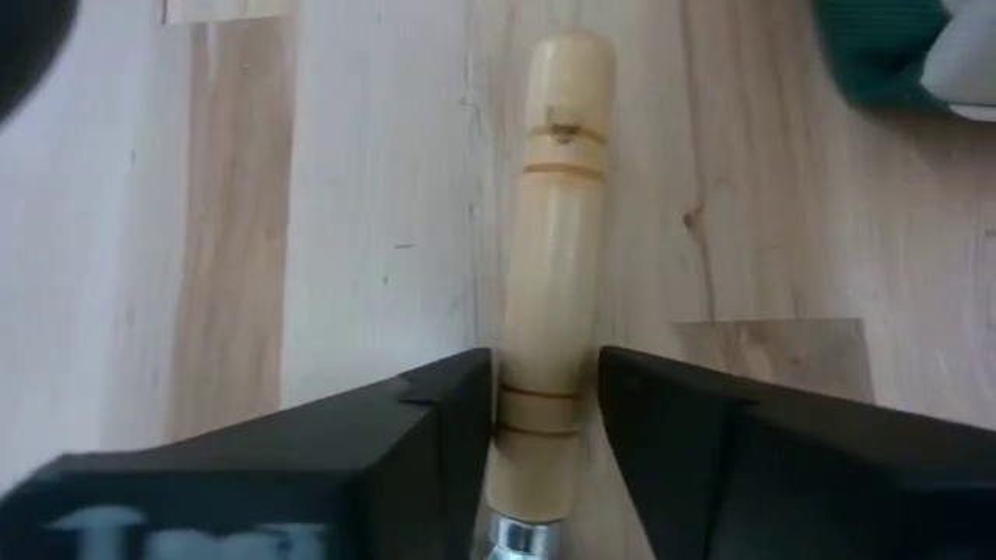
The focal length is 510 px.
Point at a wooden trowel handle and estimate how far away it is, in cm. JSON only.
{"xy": [551, 266], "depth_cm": 10.2}
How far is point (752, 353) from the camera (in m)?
0.110
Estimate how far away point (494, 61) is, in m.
0.127
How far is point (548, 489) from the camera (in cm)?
10.0
